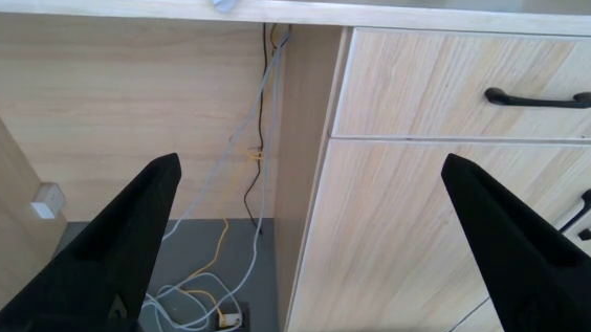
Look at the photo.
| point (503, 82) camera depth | 35.9 cm. |
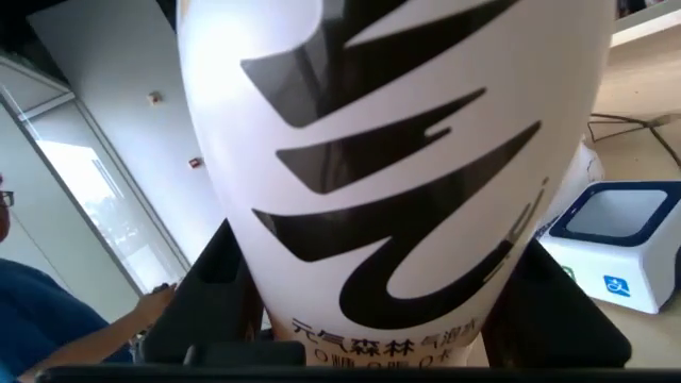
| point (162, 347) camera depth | 6.5 cm. |
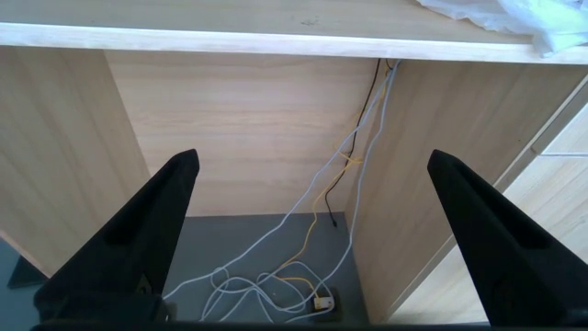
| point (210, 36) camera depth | 25.6 cm. |
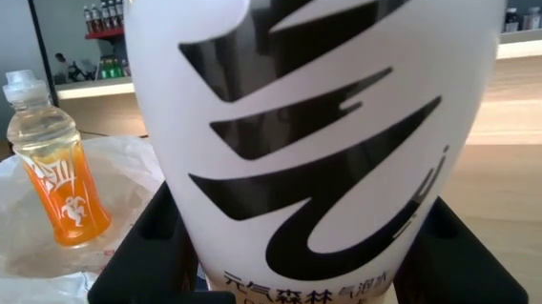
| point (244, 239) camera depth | 6.4 cm. |
